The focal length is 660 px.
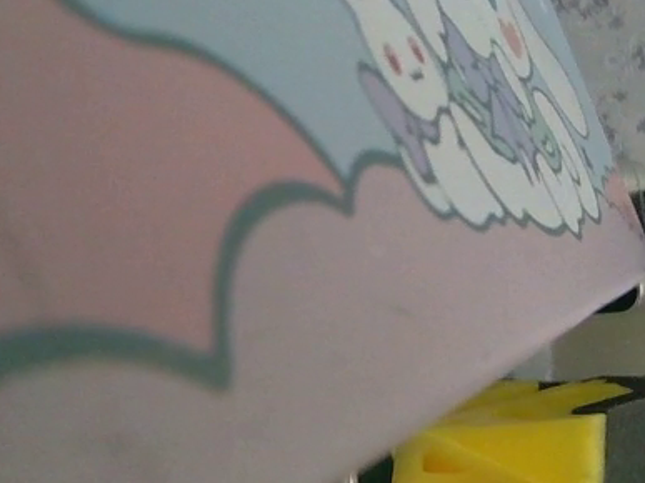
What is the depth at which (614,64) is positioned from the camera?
1.819 feet

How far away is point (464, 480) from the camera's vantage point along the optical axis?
0.244 feet

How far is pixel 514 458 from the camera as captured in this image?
4.19 inches

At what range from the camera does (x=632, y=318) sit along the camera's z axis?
18.3cm

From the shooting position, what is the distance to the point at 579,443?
0.108 m

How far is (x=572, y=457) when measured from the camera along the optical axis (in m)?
0.107

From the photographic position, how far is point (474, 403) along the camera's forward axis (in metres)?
0.130
